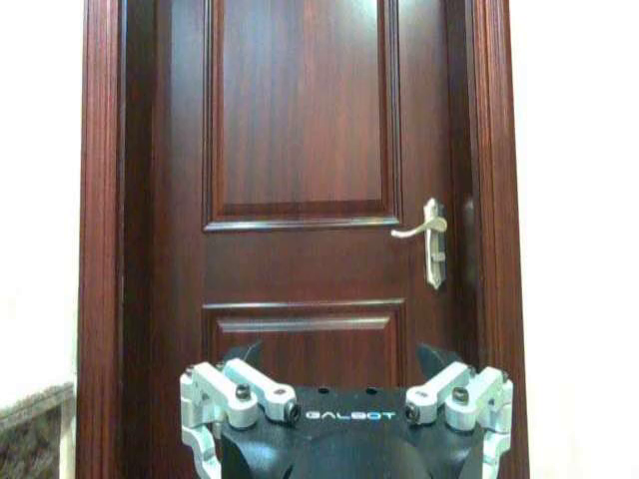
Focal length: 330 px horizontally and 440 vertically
For this image, determine the depth of the surface at <316, 163>. Report lengths in meters.
0.712
Estimate how far from the lens the surface at <92, 423> is. Report lengths in meters.
0.565
When you look at this picture and think about how far things are from the camera, which would you say is nearer, the surface at <196, 186> or the surface at <101, 352>?
surface at <101, 352>
What's the distance to the surface at <246, 238> from the camera position? Report lengths in meters.
0.700
